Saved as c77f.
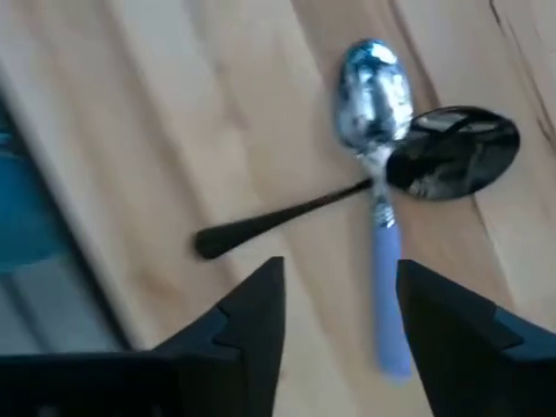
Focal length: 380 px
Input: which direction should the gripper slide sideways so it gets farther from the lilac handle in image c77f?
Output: Left
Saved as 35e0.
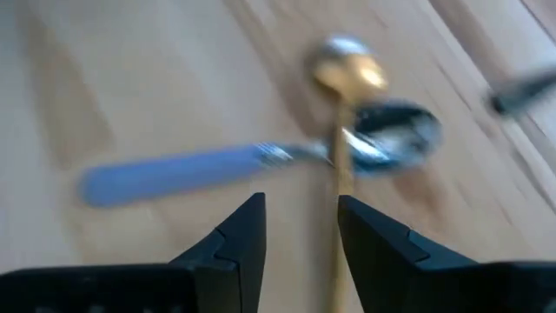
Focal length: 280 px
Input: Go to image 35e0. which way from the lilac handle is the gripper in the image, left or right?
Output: Right
